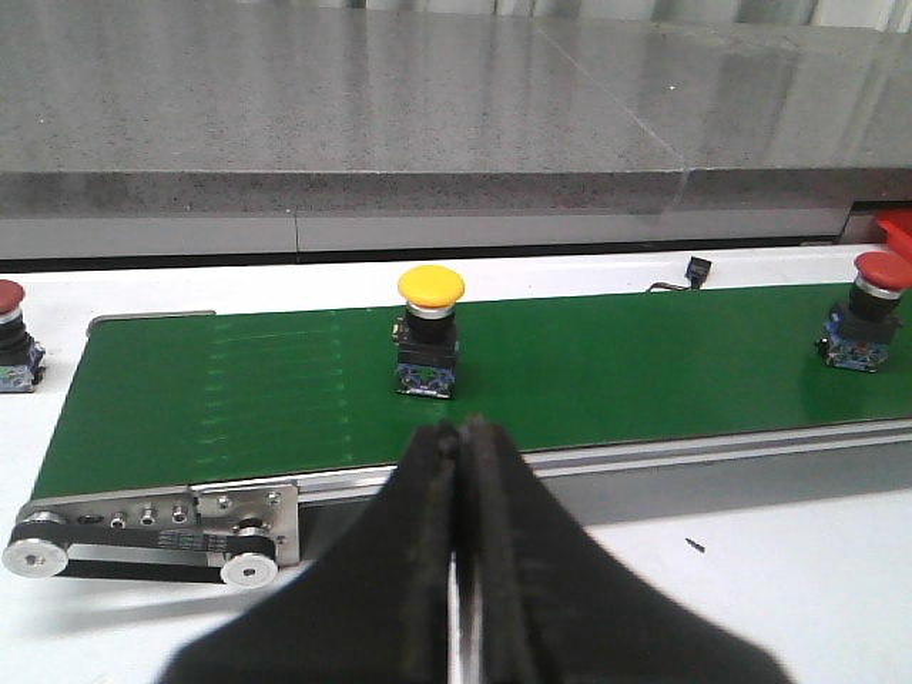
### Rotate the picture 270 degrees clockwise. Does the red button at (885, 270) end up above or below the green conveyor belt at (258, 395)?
Above.

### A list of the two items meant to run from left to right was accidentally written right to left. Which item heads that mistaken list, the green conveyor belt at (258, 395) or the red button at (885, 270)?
The red button.

